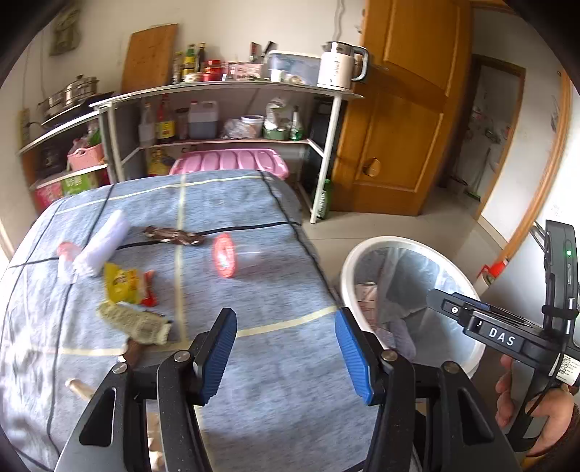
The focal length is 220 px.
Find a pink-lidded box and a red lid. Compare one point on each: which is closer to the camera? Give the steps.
Pink-lidded box: at (232, 163), depth ~ 95.9 cm
Red lid: at (227, 256), depth ~ 22.6 cm
Depths: 22.6 < 95.9
Closer to the camera: red lid
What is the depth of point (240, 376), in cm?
16.4
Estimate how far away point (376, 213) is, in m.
1.425
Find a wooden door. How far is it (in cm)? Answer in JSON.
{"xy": [395, 138], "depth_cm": 106.2}
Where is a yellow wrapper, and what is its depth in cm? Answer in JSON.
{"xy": [121, 285], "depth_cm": 17.7}
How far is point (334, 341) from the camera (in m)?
0.198
